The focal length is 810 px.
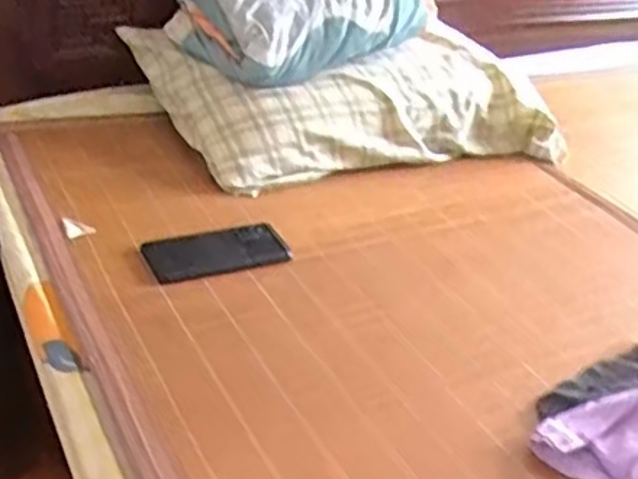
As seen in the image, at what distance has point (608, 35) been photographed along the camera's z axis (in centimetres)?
172.1

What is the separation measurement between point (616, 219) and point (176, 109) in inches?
24.24

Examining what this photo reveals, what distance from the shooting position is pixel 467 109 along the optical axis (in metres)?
1.192

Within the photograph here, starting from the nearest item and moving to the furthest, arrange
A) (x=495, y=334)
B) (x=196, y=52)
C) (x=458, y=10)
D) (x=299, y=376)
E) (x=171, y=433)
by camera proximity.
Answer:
1. (x=171, y=433)
2. (x=299, y=376)
3. (x=495, y=334)
4. (x=196, y=52)
5. (x=458, y=10)

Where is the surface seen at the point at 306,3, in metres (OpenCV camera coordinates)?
(-0.017, -0.319, 1.092)

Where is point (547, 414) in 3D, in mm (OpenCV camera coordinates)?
(206, 157, 749)

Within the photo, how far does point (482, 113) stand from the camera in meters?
1.208

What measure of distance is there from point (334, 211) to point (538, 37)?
0.844m

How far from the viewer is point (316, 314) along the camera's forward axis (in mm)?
853

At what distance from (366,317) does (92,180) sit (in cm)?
39.5

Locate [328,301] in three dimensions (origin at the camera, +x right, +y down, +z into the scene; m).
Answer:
(0.010, 0.066, 0.878)

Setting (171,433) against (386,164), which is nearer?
(171,433)

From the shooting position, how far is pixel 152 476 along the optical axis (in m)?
0.655

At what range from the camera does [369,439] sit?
0.707 meters

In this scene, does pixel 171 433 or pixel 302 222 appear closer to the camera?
pixel 171 433

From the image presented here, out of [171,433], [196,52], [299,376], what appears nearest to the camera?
[171,433]

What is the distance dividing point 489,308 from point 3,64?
0.793 m

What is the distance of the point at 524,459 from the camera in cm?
71.6

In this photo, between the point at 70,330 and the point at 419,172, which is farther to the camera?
the point at 419,172

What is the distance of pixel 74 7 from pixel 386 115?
0.479m

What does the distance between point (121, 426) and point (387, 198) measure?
0.507m

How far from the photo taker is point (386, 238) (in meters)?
0.998

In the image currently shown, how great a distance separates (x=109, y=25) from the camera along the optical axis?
123.0 centimetres
